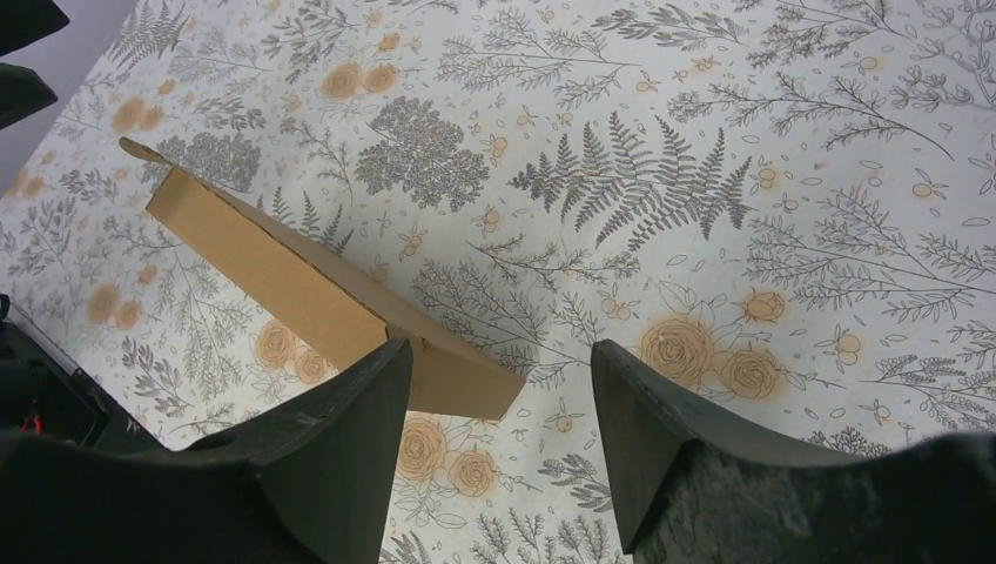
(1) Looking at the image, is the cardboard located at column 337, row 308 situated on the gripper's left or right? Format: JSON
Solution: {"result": "left"}
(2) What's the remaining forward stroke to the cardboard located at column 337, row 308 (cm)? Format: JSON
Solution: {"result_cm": 5.1}
